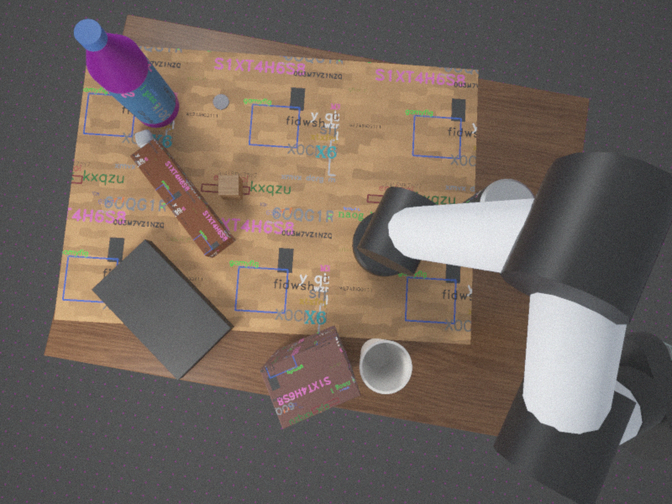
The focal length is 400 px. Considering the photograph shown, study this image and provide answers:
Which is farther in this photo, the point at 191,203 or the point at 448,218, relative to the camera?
the point at 191,203

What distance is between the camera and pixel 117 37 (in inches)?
18.95

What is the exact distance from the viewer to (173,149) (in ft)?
2.043

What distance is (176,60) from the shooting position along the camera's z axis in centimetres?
63.6

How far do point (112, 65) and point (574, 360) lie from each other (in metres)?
0.555

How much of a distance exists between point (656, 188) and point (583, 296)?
6.9cm

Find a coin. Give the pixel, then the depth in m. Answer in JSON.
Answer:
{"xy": [221, 102], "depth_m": 0.629}

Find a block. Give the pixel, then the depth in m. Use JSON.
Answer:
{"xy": [230, 187], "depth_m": 0.589}

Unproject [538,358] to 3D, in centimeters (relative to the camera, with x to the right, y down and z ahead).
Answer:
(13.9, 7.3, 27.6)

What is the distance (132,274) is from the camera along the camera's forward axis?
1.900 ft

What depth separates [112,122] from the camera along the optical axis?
2.050 feet

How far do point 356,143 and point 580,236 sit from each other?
1.486 ft

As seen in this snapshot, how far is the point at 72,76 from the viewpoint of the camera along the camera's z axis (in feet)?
5.210

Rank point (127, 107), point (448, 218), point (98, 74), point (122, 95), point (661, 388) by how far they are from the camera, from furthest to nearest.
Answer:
point (127, 107) → point (122, 95) → point (98, 74) → point (661, 388) → point (448, 218)

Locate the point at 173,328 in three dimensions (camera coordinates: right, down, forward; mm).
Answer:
(-231, 108, 573)

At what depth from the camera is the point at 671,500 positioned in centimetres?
148.3

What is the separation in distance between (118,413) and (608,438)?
1.613 metres

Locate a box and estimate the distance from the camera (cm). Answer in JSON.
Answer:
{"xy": [163, 308], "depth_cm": 57.5}

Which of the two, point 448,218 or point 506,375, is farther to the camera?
point 506,375

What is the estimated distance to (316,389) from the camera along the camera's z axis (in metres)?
0.444
